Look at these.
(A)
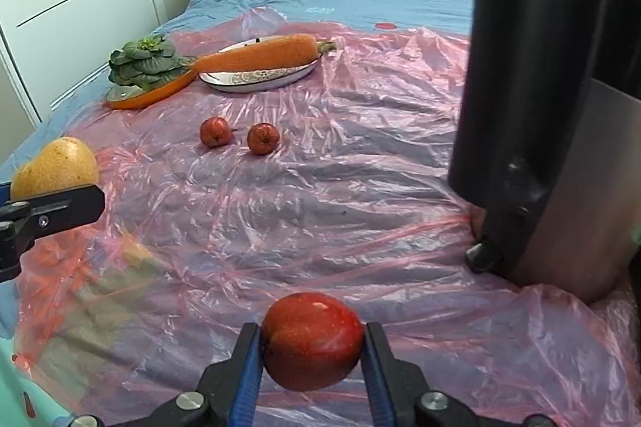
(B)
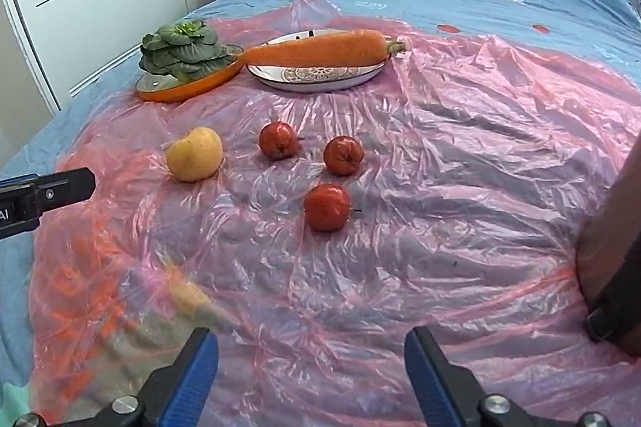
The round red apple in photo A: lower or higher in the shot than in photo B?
Lower
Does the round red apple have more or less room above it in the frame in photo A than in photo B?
More
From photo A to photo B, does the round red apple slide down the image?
No
